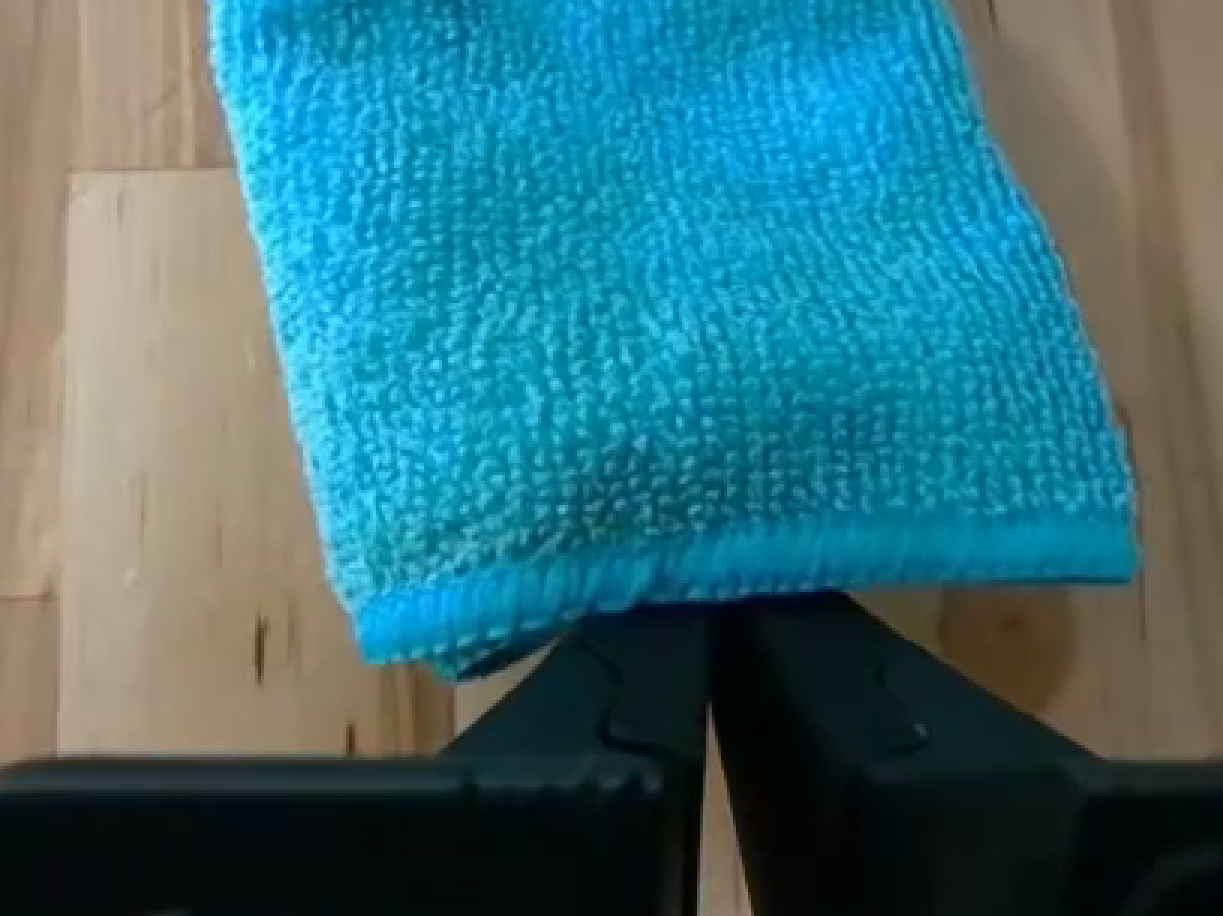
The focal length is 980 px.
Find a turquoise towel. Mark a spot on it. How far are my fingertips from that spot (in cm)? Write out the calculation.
Where the fingertips would meet: pixel (723, 566), depth ≈ 11.0 cm
Turquoise towel: pixel (695, 373), depth ≈ 8.9 cm
Forward = object depth − fingertip depth = 8.9 − 11.0 = -2.1 cm
Right of the fingertips ≈ -0.4 cm
Down from the fingertips ≈ -2.1 cm
Total distance = √(forward² + right² + down²) = √((-2.1)² + (-0.4)² + (-2.1)²) = 3.0 cm
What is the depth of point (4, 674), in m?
0.107
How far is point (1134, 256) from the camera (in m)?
0.122
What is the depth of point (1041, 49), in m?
0.125
